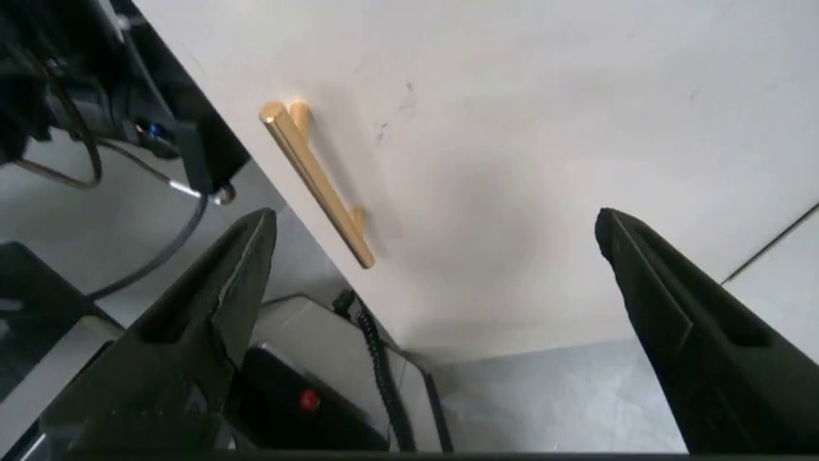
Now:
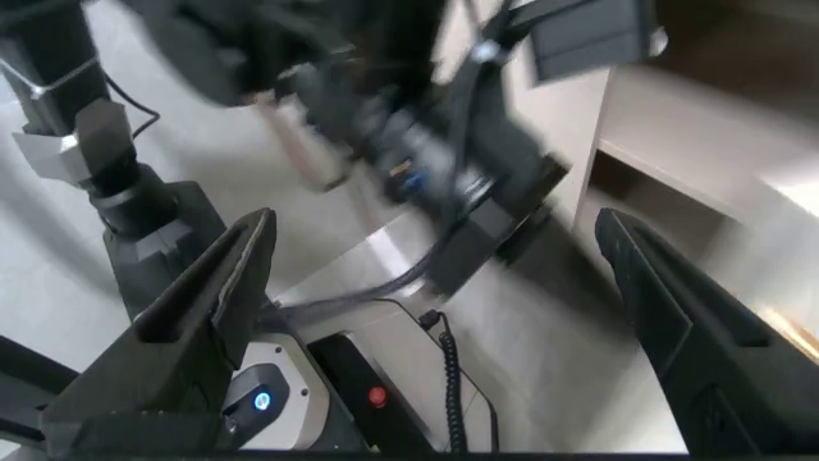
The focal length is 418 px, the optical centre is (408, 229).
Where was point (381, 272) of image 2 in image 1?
[289, 263]
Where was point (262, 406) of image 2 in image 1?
out of view
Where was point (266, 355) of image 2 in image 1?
hidden
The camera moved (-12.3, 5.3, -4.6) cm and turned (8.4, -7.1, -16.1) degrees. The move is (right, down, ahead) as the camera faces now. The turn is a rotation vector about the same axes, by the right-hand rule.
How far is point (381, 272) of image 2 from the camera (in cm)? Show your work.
Same point in image 1: (289, 263)
Lens distortion: small
Corrected for the turn = (289, 263) rotated by (-8.4, 7.1, 16.1) degrees = (328, 296)
Disparity in x = 328 − 381 = -53 px
Pixels from centre = 328 − 408 = -80 px
Depth = (focal length × move right − pixels from centre × move ahead) ÷ disparity = (418 × (-12.3) − (-80) × (-4.6)) ÷ (-53) = (-5141.4 − 368) ÷ (-53) = -5509.4 ÷ (-53) = 104.0 cm
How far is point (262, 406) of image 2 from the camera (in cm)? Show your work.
Same point in image 1: out of view, so can't triangulate
Depth ≈ 47.6 cm
